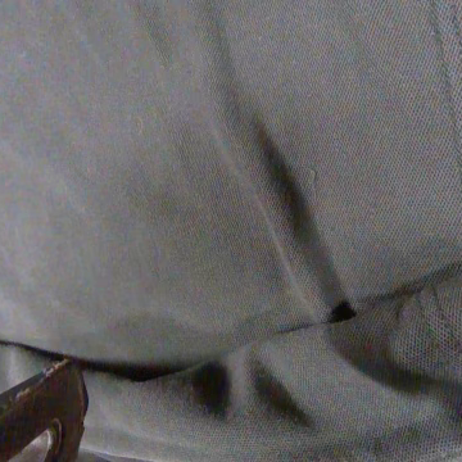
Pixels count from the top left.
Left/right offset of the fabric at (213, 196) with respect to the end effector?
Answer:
left 2.9 centimeters
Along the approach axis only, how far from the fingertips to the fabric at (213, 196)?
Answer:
~7.8 centimeters
